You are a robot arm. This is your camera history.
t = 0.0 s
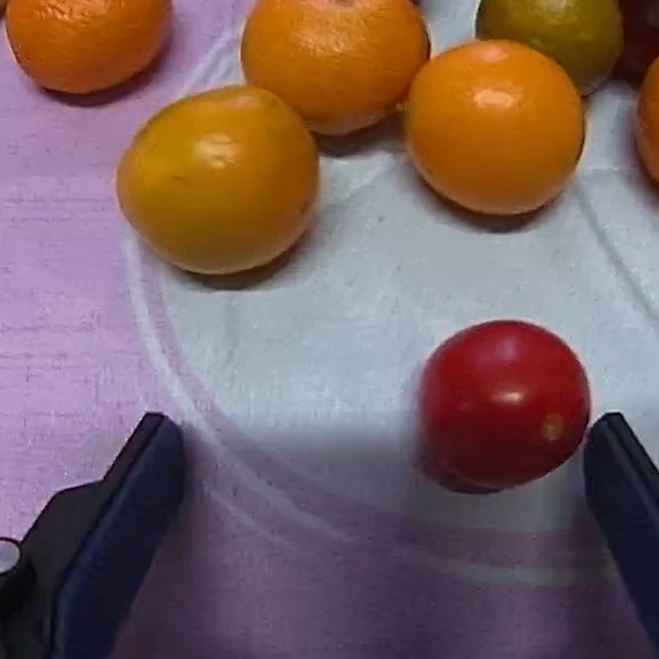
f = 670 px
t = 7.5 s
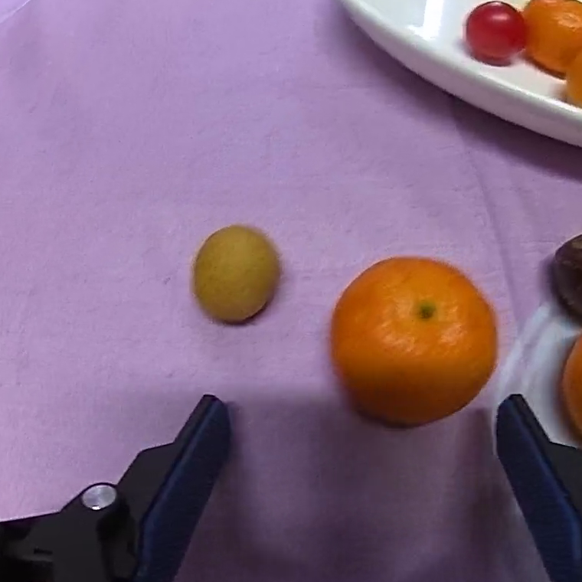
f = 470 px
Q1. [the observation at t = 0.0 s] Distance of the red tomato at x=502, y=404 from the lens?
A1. Estimated at 10.2 cm.

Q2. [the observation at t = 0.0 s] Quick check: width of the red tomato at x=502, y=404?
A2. Looks like 2.9 cm.

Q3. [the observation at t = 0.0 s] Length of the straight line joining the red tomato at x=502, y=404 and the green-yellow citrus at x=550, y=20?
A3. Around 9.1 cm, point to point.

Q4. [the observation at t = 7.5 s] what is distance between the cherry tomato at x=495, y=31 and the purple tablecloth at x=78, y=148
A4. Around 19.3 cm.

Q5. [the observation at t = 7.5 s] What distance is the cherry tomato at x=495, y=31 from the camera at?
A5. It's 19.2 cm away.

